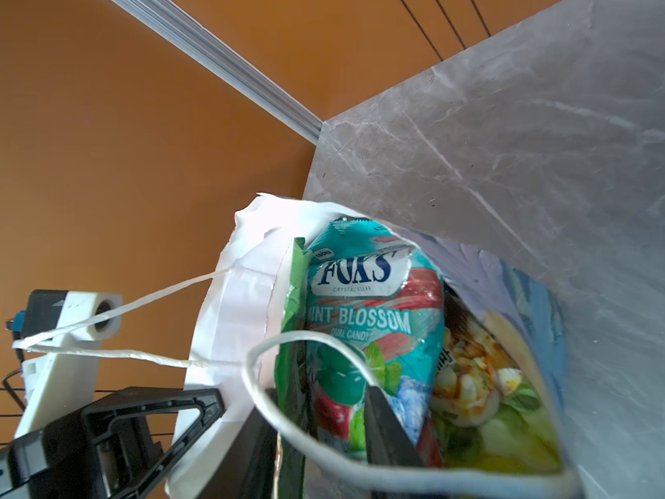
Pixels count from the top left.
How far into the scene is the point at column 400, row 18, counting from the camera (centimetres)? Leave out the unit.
41.8
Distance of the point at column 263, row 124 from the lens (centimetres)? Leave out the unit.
64.2
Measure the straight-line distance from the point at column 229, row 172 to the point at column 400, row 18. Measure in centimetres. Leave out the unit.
41.2
